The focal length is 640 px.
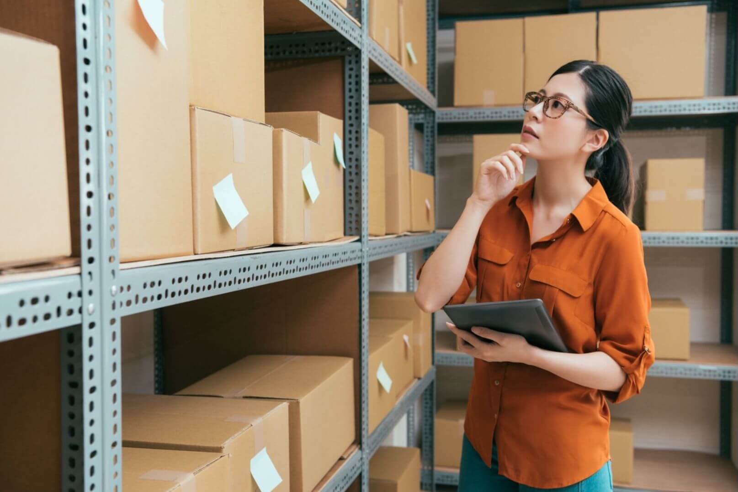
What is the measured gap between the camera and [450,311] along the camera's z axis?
1.29 metres

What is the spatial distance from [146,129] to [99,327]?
267 millimetres

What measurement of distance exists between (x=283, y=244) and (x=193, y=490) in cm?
49

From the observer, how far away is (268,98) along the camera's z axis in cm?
171

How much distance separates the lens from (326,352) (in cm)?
165

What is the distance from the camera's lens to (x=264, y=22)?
1.52m

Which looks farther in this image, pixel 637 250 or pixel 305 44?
pixel 305 44

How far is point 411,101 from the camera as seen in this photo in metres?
2.65

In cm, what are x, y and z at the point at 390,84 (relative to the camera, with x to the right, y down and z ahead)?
(8, -58, 230)

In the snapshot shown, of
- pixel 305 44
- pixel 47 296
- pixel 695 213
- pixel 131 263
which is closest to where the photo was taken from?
pixel 47 296

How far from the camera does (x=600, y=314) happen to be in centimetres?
133

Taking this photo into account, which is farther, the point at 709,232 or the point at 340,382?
the point at 709,232

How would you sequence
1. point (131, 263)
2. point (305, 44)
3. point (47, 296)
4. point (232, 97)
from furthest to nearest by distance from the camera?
point (305, 44) > point (232, 97) > point (131, 263) > point (47, 296)

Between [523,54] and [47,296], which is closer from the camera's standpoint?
[47,296]

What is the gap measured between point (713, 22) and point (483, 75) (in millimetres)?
1189

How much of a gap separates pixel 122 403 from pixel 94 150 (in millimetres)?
751

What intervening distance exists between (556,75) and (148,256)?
41.4 inches

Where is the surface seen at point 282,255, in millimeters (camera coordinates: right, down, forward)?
(-159, 17, 1161)

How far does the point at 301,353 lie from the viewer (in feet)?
5.45

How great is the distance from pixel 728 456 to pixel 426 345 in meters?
1.65

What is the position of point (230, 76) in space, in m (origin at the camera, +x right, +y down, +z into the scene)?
(-0.23, -0.28, 1.05)

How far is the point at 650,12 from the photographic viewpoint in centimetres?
265

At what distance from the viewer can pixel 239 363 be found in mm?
1549
